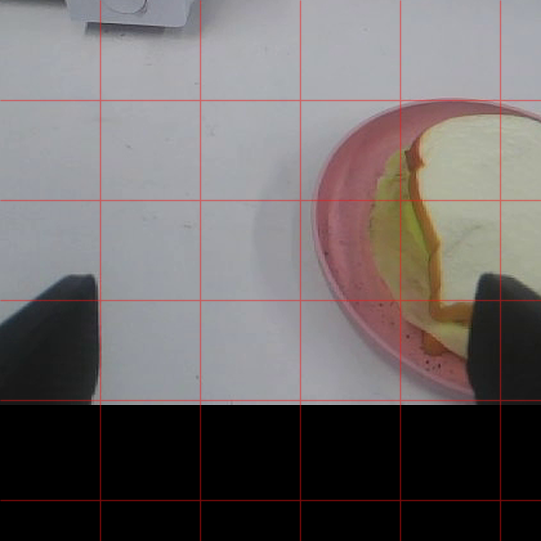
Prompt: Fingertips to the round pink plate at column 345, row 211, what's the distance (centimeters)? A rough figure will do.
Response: 30 centimeters

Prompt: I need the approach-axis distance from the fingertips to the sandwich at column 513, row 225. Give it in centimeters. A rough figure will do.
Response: 22 centimeters

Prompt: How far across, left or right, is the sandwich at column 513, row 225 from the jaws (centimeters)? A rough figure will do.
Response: Right: 13 centimeters

